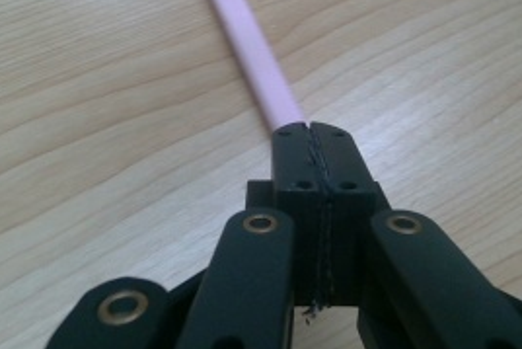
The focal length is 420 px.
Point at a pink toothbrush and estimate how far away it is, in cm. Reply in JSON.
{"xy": [258, 63], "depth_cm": 15.8}
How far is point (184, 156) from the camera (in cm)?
14.4
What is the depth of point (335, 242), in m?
0.084
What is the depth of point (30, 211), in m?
0.131
